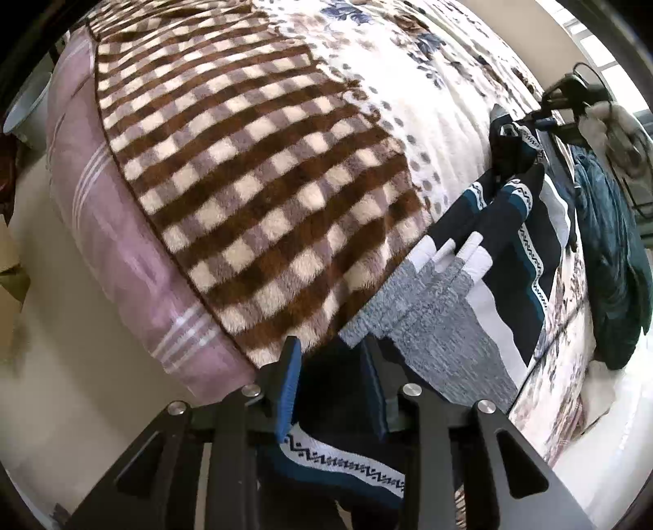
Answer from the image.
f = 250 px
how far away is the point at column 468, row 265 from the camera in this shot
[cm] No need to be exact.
15 cm
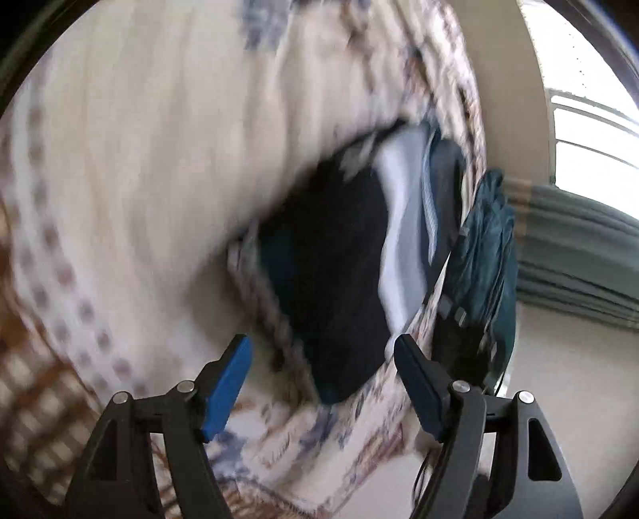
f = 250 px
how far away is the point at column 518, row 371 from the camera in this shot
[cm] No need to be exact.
92 cm
